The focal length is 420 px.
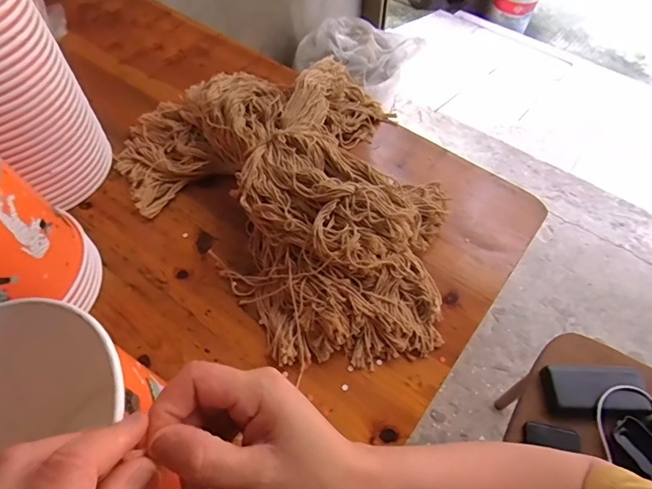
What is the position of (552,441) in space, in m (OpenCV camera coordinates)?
(0.332, 0.288, 0.608)

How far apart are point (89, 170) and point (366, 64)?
837mm

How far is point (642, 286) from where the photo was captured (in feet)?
4.07

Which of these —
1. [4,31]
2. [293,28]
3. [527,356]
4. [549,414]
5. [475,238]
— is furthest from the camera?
[293,28]

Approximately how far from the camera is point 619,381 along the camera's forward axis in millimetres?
648

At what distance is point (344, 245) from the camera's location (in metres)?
0.39

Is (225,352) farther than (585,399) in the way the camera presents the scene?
No

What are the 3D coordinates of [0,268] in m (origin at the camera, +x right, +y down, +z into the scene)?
(-0.244, 0.018, 0.329)

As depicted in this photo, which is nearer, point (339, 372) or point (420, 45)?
point (339, 372)

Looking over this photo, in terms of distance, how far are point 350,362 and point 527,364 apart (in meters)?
0.89

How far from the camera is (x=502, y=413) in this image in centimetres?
102.2

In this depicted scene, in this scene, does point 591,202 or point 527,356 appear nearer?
point 527,356

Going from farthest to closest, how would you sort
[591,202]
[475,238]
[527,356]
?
[591,202]
[527,356]
[475,238]

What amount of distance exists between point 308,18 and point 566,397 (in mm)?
1184

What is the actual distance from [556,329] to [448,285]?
35.18 inches

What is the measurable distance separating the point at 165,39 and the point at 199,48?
5.5 cm

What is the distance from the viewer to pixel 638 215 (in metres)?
1.35

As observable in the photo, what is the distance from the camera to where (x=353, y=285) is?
39.6 cm

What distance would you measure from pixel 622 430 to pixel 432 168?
1.606ft

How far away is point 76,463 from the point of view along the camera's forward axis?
0.17 metres

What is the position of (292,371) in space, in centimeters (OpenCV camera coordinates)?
(-3.0, 11.4, 38.4)

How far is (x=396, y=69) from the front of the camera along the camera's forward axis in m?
1.19

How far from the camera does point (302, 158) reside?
0.45 meters
